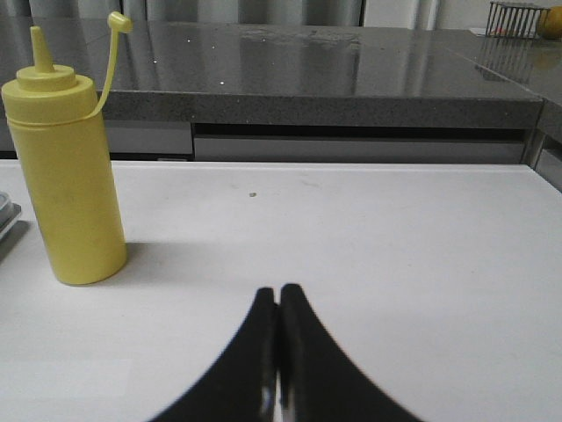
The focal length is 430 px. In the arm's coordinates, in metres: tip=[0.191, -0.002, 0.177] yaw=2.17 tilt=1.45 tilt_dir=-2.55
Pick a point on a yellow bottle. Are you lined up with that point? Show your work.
Yellow bottle: at (55, 120)
Going straight down, the gripper lands: below the image
Gap right in the image ~ -0.154 m
Gap up in the image ~ 0.200 m
Image right, in the arm's axes = (cos(yaw), sin(yaw)) = (cos(2.17), sin(2.17)) = (-0.564, 0.826)
Image up, in the arm's axes = (-sin(yaw), cos(yaw)) = (-0.826, -0.564)
Move = gap right * image right + gap up * image up = -0.154 * (-0.564, 0.826) + 0.200 * (-0.826, -0.564) = (-0.078, -0.240) m
Target = tip + move = (0.191, -0.002) + (-0.078, -0.240) = (0.113, -0.242) m
Length of the move = sqrt((-0.078)**2 + (-0.240)**2) = 0.252 m
Lined up (within 0.02 m)? 0.252 >= 0.02, so no
